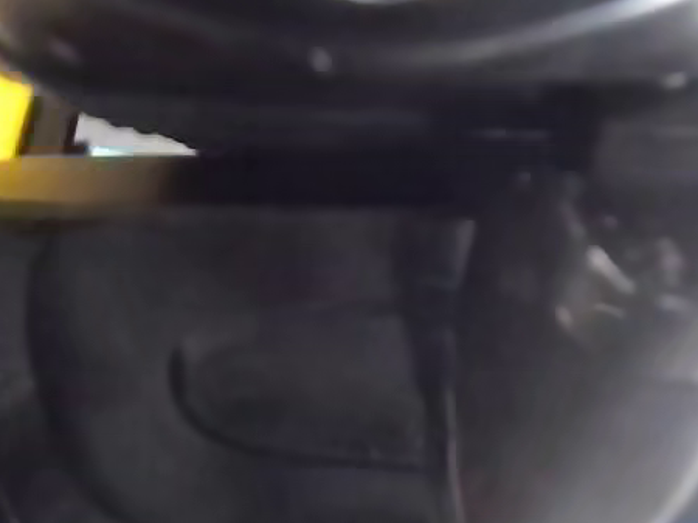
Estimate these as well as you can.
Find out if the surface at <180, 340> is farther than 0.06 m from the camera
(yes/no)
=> yes
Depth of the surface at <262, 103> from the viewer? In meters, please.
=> 0.053 m
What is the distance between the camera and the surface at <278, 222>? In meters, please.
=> 0.088 m
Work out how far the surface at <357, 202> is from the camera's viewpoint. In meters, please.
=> 0.085 m
